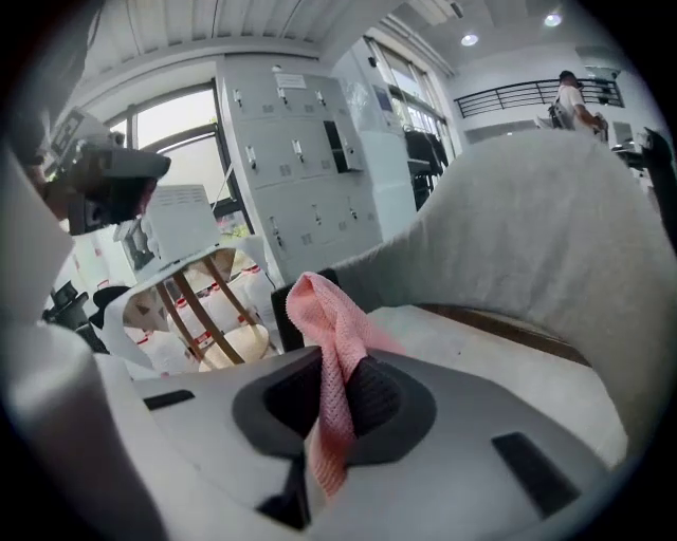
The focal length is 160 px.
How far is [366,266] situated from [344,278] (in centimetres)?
4.1

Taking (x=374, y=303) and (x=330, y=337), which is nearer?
(x=330, y=337)

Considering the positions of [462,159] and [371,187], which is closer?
[462,159]

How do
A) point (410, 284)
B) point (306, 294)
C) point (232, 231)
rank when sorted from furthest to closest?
point (232, 231), point (410, 284), point (306, 294)

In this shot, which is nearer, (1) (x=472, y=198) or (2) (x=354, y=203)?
(1) (x=472, y=198)

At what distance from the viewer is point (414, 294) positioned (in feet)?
0.853

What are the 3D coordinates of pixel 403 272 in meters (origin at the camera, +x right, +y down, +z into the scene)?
(0.110, 0.006, 0.252)

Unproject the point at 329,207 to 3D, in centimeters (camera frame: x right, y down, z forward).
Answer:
(-5.0, -40.9, 103.1)

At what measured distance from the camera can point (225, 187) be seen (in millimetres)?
1303

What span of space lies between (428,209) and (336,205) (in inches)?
36.01

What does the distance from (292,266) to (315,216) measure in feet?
1.169

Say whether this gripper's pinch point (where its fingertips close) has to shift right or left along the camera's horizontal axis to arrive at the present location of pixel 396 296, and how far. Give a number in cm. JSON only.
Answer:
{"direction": "right", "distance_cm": 11.2}

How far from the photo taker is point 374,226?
1274 millimetres

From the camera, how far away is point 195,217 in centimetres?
42.6

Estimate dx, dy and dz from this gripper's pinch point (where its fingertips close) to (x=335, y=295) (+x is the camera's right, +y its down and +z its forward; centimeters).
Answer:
(0.6, -3.3, 1.2)

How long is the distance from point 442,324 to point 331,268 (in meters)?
0.852

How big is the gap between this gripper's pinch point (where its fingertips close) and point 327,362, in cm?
1.6

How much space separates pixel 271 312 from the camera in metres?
1.116

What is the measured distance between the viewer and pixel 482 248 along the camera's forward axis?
176 mm

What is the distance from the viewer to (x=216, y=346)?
0.656 m

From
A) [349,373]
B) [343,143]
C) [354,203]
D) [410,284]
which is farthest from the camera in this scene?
[354,203]

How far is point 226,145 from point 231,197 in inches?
19.57

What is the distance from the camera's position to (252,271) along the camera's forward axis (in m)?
1.037

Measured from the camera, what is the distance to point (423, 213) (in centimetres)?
22.7

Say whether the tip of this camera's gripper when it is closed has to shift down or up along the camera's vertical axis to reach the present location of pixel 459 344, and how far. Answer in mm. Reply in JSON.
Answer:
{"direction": "down", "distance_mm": 323}

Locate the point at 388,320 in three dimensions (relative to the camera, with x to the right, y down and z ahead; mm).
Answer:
(327, 333, 954)

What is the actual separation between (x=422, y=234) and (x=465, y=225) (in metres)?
0.066
